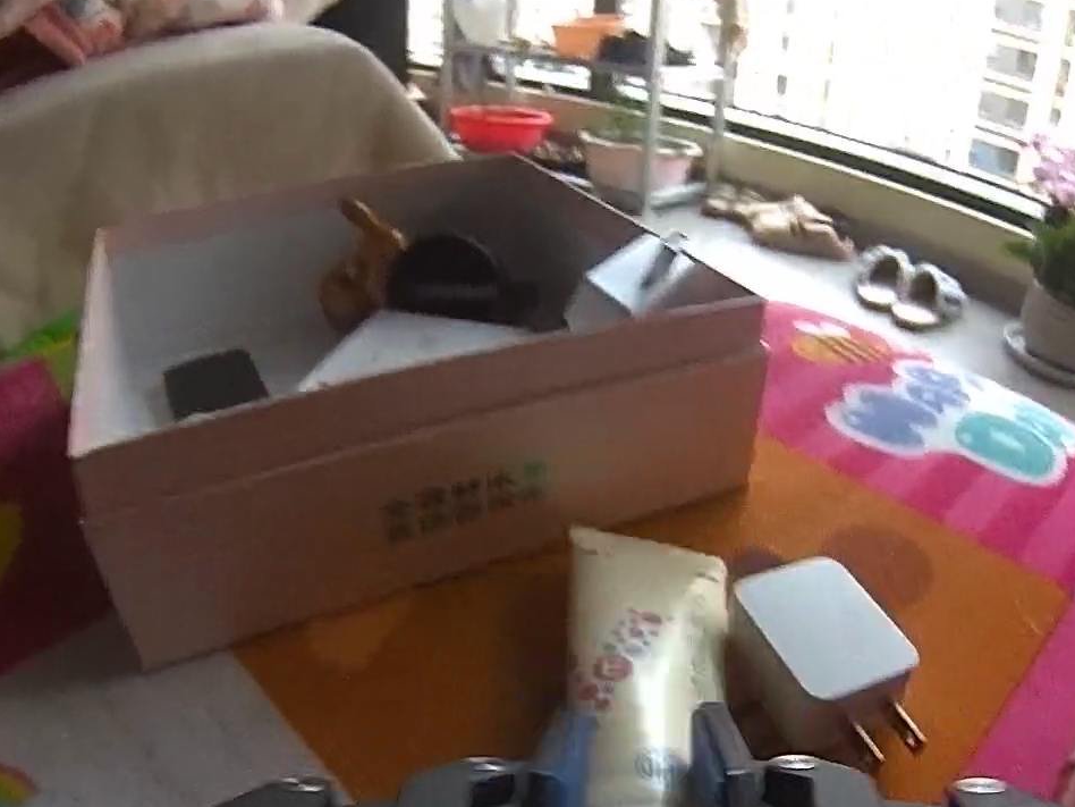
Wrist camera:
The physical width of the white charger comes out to 4.0 cm.
